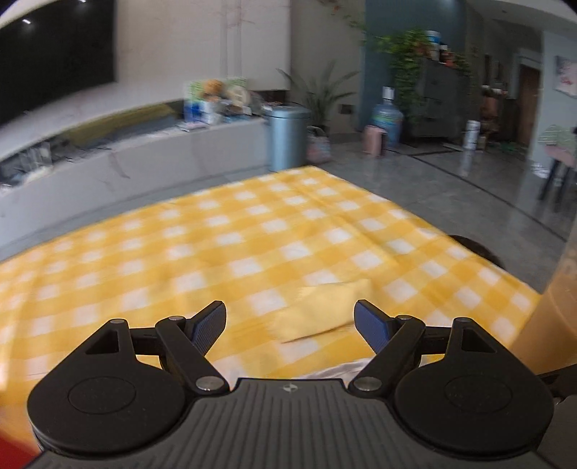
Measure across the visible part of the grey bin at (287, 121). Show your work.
True size ~ 21.4 cm
Edge pixels: (268, 139), (307, 137)
Size in the image = sqrt((307 - 268)**2 + (139 - 137)**2) = 39 px
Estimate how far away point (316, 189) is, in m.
0.415
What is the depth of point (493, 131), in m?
3.018
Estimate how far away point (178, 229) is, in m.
0.317
